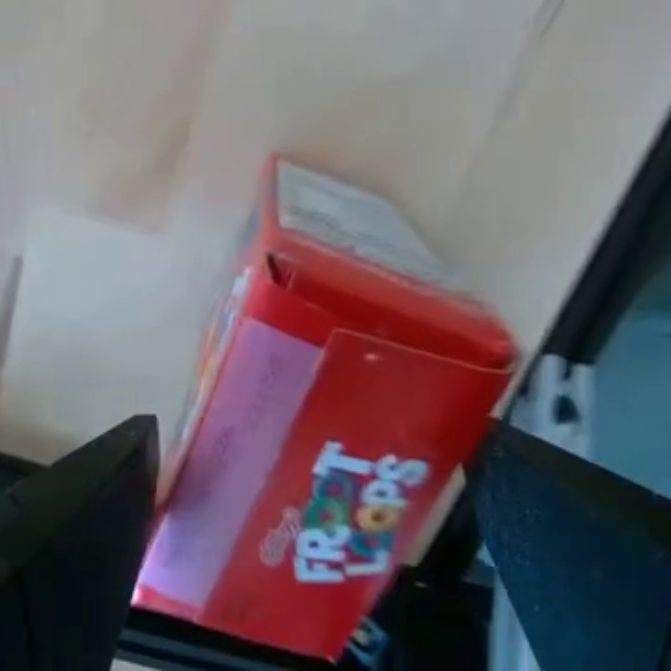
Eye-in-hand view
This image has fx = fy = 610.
The lateral move that lines the hand up with the red cereal box at (x=364, y=438) is 6 mm to the right.
Looking through the wrist camera, the vertical separation between the gripper's forward line and the red cereal box at (x=364, y=438) is 8 mm up.
